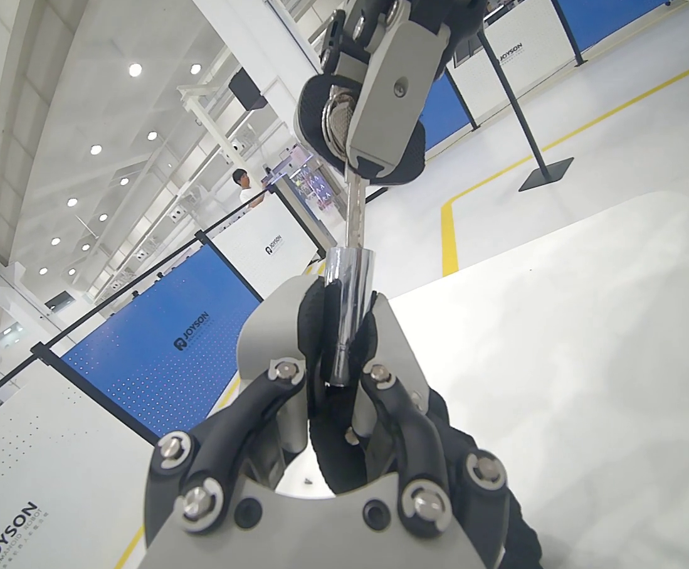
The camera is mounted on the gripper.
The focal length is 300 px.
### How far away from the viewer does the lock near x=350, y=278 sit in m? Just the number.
0.11

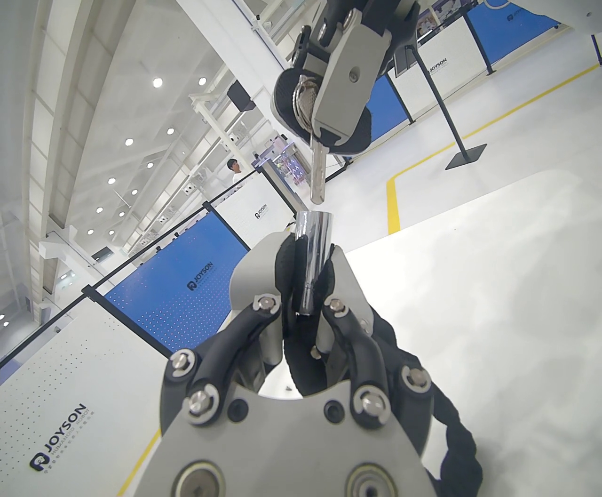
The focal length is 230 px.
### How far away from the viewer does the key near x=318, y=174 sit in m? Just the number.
0.11

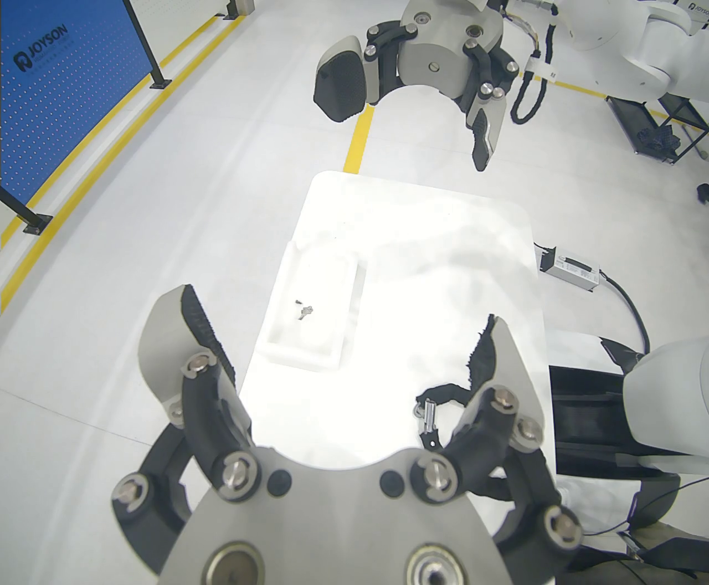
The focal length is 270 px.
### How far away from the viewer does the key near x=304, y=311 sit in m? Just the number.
0.56

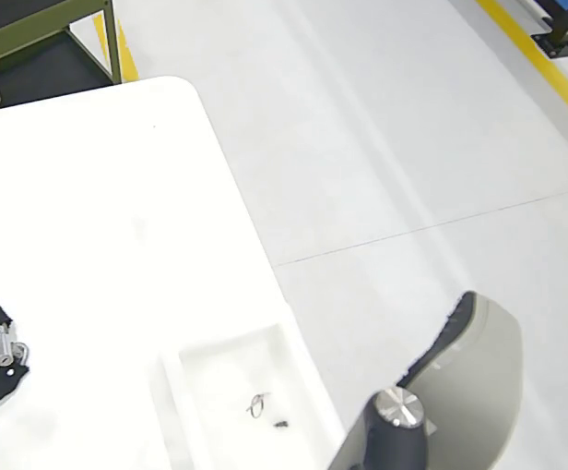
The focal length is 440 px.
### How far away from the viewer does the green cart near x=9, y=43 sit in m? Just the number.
0.95

